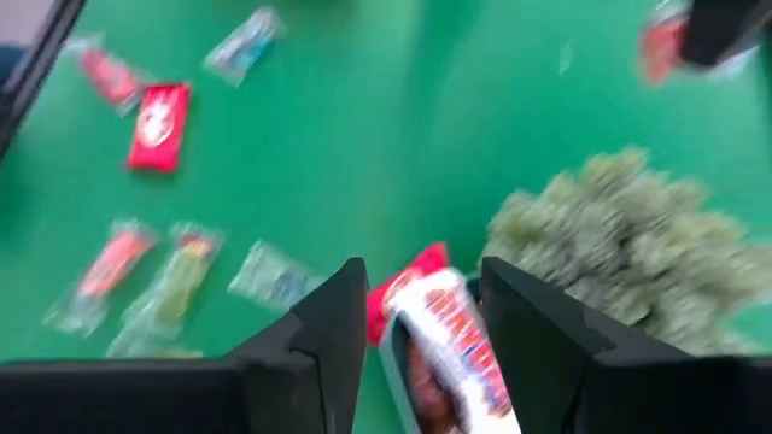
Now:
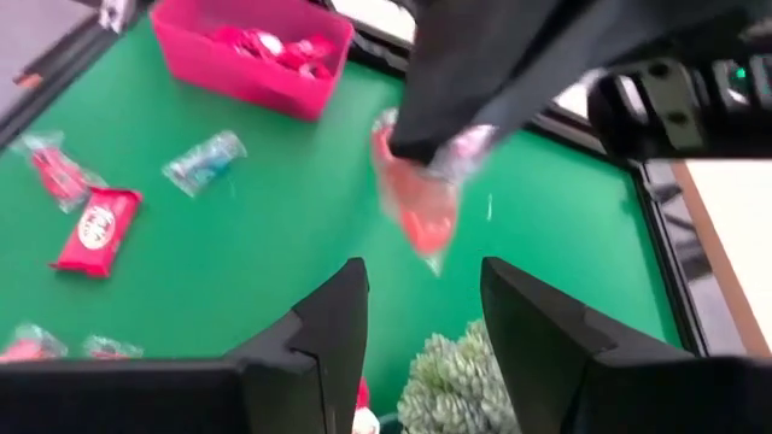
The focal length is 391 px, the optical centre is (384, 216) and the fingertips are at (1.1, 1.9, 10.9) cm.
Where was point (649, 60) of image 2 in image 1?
out of view
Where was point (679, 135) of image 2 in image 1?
out of view
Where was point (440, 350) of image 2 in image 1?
[522, 204]
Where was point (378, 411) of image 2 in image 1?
[463, 268]
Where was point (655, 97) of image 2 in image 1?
out of view
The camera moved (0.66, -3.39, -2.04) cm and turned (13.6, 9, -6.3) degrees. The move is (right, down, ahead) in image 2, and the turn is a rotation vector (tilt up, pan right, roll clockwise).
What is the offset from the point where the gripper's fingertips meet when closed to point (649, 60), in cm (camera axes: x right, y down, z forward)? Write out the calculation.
In image 1: out of view, so can't triangulate
Estimated depth ≈ 11.4 cm
Right of the camera = (x - centre x) * depth / focal length = (649 - 384) * 11.4 / 391 = 7.7 cm
Down from the camera = (y - centre y) * depth / focal length = (60 - 216) * 11.4 / 391 = -4.5 cm
From the fingertips = (right, down, depth) - fingertips = (7.7, -4.5, 11.4) - (1.1, 1.9, 10.9) = (6.6, -6.4, 0.5) cm
Is that point where the fingertips would close? no
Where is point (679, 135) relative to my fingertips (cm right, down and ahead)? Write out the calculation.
In image 1: out of view, so can't triangulate
Estimated depth ≈ 13.4 cm
Right of the camera = (x - centre x) * depth / focal length = (679 - 384) * 13.4 / 391 = 10.1 cm
Down from the camera = (y - centre y) * depth / focal length = (135 - 216) * 13.4 / 391 = -2.8 cm
From the fingertips = (right, down, depth) - fingertips = (10.1, -2.8, 13.4) - (1.1, 1.9, 10.9) = (9.0, -4.7, 2.5) cm
Is that point where the fingertips would close? no
